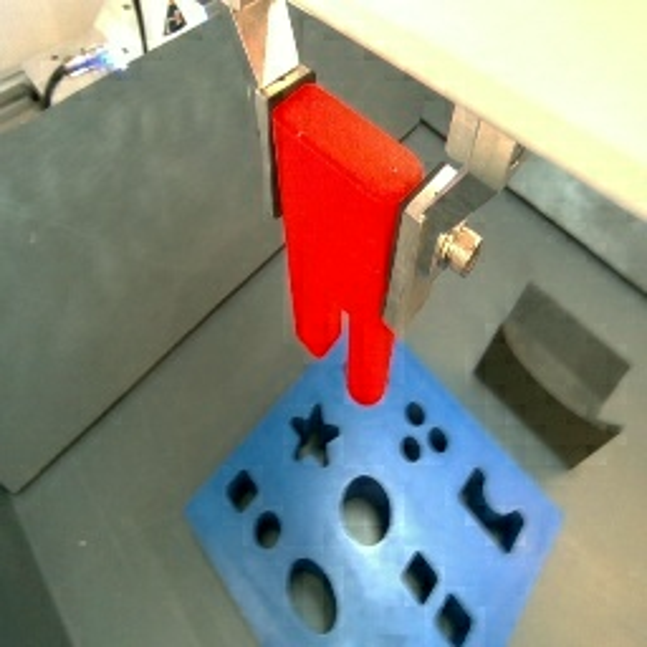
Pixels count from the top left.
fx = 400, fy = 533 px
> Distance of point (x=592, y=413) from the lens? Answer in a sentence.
The camera's distance to point (x=592, y=413) comes out to 14 inches.
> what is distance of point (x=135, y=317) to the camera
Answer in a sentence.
Point (x=135, y=317) has a depth from the camera of 16 inches.
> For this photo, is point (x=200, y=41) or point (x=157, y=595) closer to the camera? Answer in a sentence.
Comparing point (x=200, y=41) and point (x=157, y=595), the smaller distance from the camera belongs to point (x=157, y=595).
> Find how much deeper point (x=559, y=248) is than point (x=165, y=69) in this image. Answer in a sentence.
Subtracting the depth of point (x=165, y=69) from that of point (x=559, y=248) gives 5 inches.
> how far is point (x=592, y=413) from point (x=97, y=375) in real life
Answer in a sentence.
distance from point (x=97, y=375) to point (x=592, y=413) is roughly 19 inches
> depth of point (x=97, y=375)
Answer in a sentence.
Point (x=97, y=375) has a depth from the camera of 16 inches.
